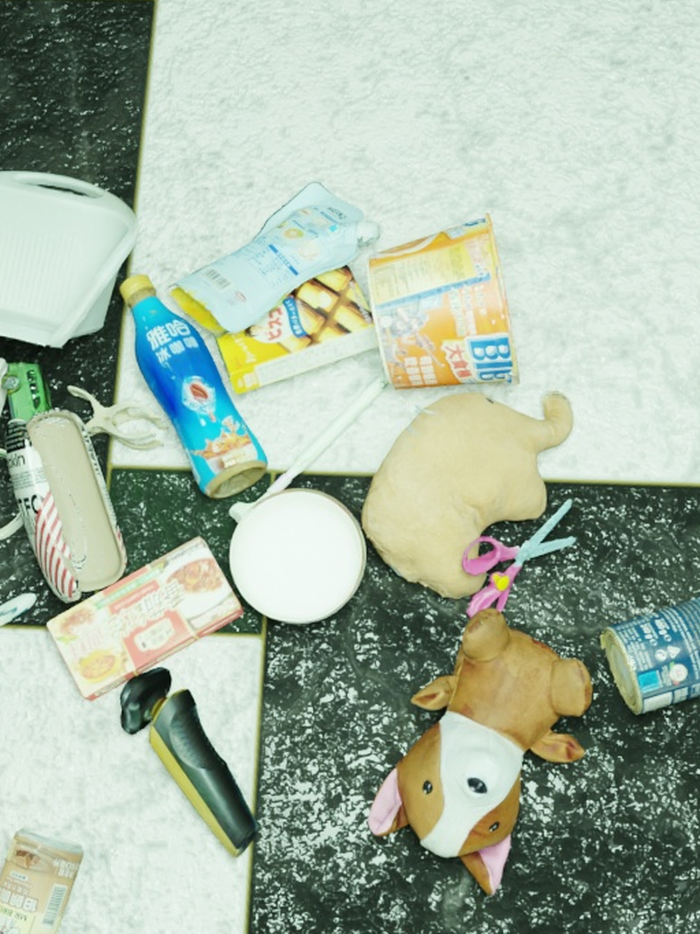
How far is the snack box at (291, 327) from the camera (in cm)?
113.3
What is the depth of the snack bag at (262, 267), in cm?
114.8
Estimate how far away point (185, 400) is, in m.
1.090
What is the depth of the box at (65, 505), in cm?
108.3
